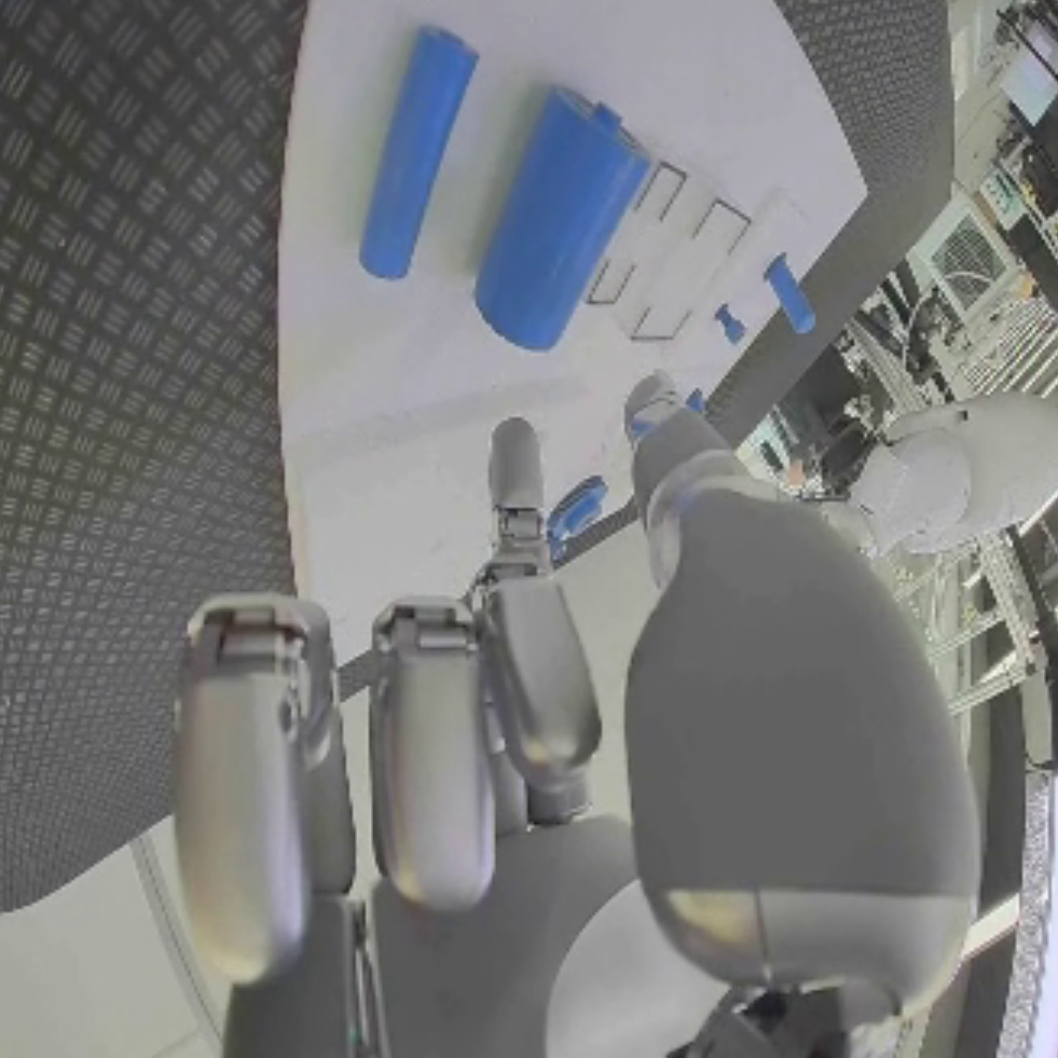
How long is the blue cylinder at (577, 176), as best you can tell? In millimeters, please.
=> 62
